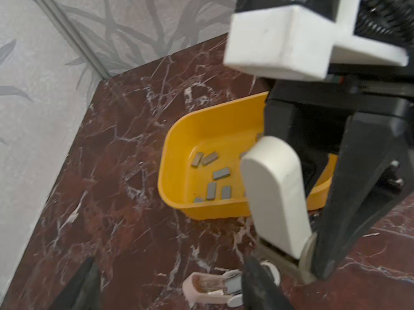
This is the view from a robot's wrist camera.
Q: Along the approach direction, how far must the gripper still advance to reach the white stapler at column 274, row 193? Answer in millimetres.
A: 32 millimetres
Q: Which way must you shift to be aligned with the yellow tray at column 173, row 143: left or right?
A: Right
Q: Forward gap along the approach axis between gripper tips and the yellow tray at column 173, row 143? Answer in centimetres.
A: 33.4 centimetres
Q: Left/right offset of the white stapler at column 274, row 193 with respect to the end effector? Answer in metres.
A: Right: 0.047 metres
